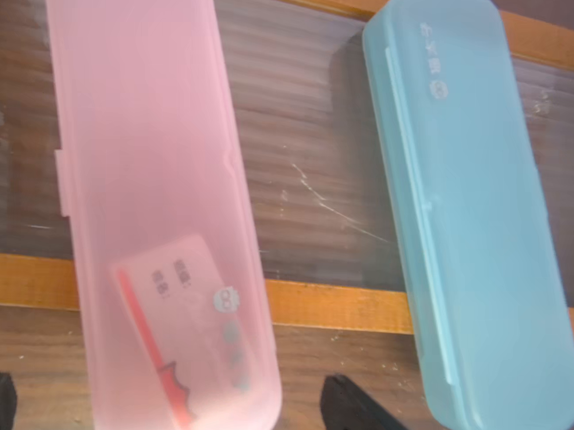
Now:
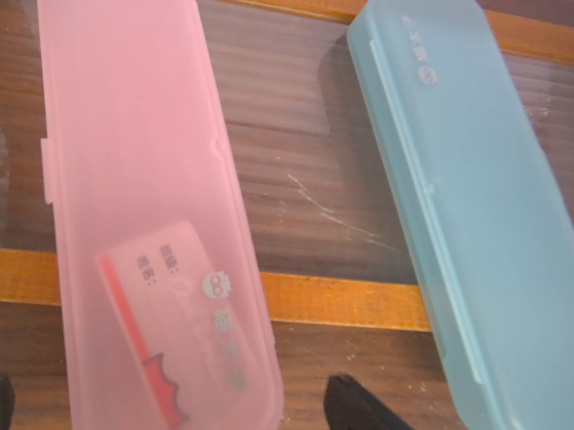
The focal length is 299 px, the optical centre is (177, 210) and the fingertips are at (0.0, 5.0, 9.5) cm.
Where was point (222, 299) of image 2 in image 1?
[231, 312]
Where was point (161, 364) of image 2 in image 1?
[174, 371]
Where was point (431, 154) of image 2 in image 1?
[431, 167]
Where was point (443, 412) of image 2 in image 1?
[410, 388]
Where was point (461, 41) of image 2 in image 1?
[476, 52]
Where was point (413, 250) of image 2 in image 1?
[405, 257]
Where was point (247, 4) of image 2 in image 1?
out of view
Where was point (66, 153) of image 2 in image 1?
[81, 166]
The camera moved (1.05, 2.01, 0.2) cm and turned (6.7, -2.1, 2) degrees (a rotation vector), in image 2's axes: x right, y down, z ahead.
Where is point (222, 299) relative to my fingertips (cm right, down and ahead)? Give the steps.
Match in image 1: (231, 312)
Lens distortion: small
Corrected for the turn = (231, 312) rotated by (-6.7, 2.1, -2) degrees = (250, 352)
Shift in y = 352 - 299 = 53 px
Pixels from centre = 352 - 210 = 142 px
Depth = (focal length * move down - pixels from centre * move ahead) / shift = (299 * 2.01 - 142 * 0.2) / 53 = (600.99 - 28.4) / 53 = 572.59 / 53 = 10.8 cm
Right of the camera: about 1.6 cm
Down from the camera: about 3.0 cm
Offset = (right, down, depth) - fingertips = (1.6, 3.0, 10.8) - (0.0, 5.0, 9.5) = (1.6, -2.0, 1.3) cm
If I closed now, would that point be between the fingertips? no
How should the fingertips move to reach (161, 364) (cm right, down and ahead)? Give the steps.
Match in image 1: (174, 371)
Lens distortion: small
Corrected for the turn = (174, 371) rotated by (-6.7, 2.1, -2) degrees = (192, 419)
Shift in y = 419 - 364 = 55 px
Pixels from centre = 419 - 210 = 209 px
Depth = (focal length * move down - pixels from centre * move ahead) / shift = (299 * 2.01 - 209 * 0.2) / 55 = (600.99 - 41.8) / 55 = 559.19 / 55 = 10.2 cm
Right of the camera: about -0.5 cm
Down from the camera: about 4.9 cm
Offset = (right, down, depth) - fingertips = (-0.5, 4.9, 10.2) - (0.0, 5.0, 9.5) = (-0.5, -0.1, 0.7) cm
If I closed now, would that point be between the fingertips? maybe
